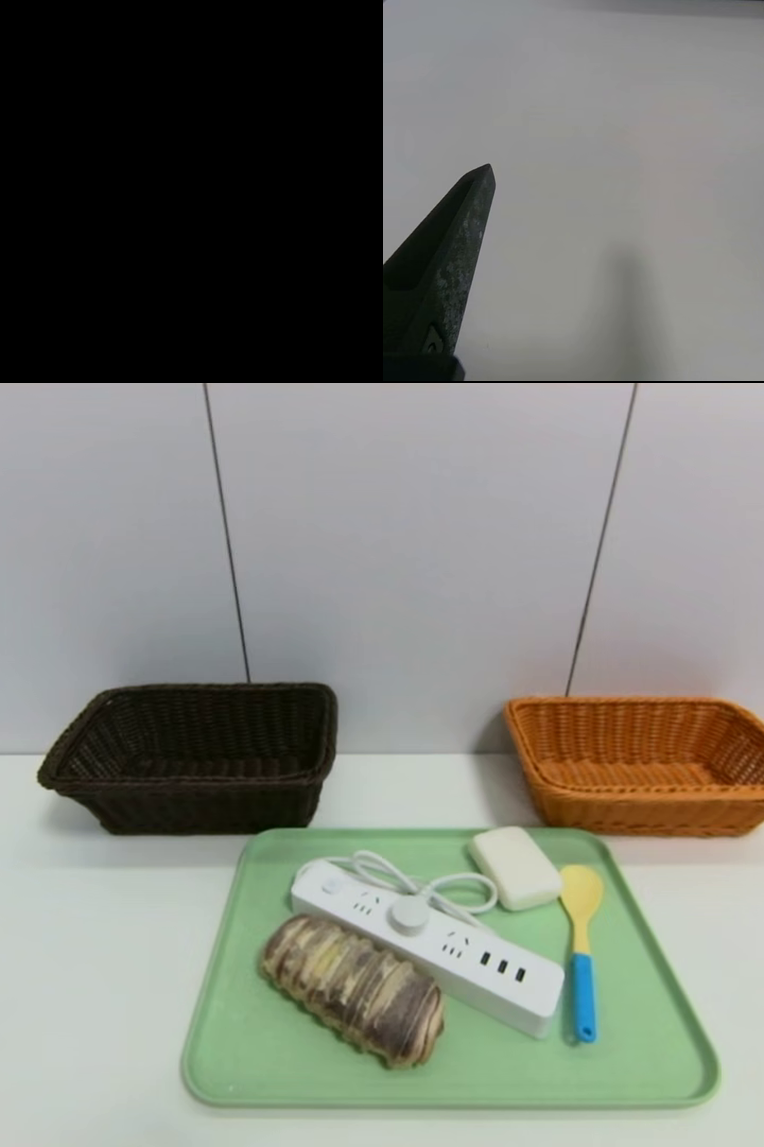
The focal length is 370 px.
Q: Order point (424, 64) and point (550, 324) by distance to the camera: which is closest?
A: point (550, 324)
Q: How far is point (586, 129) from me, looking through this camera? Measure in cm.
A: 26.3 cm
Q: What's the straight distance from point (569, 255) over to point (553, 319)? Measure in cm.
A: 3.5 cm
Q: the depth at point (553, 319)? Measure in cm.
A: 17.6 cm
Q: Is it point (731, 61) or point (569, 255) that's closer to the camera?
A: point (569, 255)
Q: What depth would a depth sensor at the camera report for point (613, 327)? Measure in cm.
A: 17.2 cm
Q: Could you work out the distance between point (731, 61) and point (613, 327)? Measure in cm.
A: 26.3 cm
